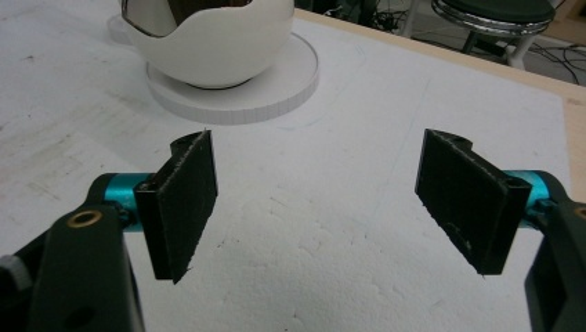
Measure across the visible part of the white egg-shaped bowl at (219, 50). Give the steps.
Physical size ≈ 10.8 cm
Opposite edges: (147, 59), (288, 36)
Apparent size = √((288 − 147)² + (59 − 36)²) = 143 px
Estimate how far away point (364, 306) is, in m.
0.16
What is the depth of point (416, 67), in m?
0.33
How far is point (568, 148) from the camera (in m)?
0.25
